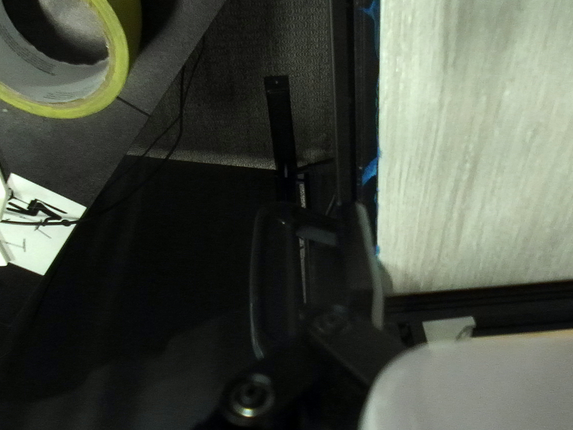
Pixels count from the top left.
measured distance the point at (x=465, y=428) to the point at (x=47, y=56) (cm):
36.3
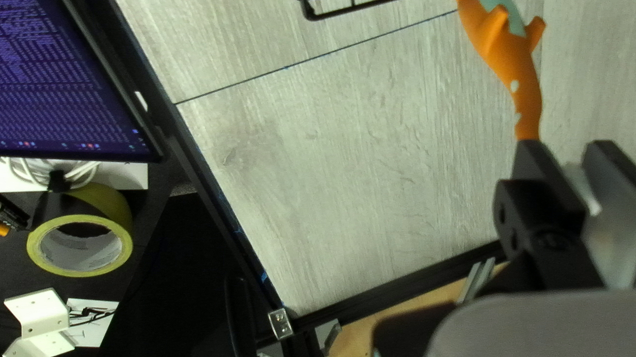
measured distance the point at (x=147, y=88) to the point at (x=23, y=246) (cm):
34.6
